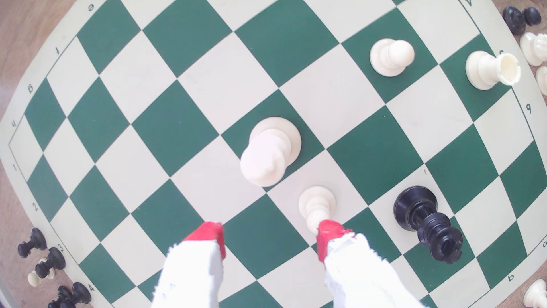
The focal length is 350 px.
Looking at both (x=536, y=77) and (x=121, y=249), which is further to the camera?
(x=121, y=249)

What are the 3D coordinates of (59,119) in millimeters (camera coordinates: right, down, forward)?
(-146, -27, 179)

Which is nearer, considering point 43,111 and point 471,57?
point 471,57

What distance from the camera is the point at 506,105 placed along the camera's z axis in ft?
0.53

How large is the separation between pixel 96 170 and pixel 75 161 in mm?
19

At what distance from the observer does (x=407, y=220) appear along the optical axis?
16.6 centimetres

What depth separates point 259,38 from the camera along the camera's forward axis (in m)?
0.16

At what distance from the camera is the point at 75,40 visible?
168 mm

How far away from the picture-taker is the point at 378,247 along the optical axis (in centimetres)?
18.3

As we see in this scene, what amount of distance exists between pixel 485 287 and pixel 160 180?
0.22m

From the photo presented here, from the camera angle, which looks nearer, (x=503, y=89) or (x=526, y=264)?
(x=503, y=89)

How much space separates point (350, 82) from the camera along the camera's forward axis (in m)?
0.17

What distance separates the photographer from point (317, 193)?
172 mm

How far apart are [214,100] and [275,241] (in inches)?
3.18

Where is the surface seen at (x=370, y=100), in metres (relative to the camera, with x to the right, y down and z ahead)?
(0.041, -0.030, 0.167)

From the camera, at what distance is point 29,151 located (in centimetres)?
18.5

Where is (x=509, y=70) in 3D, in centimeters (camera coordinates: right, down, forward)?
(10.6, -4.3, 13.0)

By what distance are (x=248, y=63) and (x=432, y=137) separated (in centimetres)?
10.1

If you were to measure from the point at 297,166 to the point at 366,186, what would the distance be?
37mm

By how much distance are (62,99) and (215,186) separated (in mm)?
118

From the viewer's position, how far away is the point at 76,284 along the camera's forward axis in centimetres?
20.1
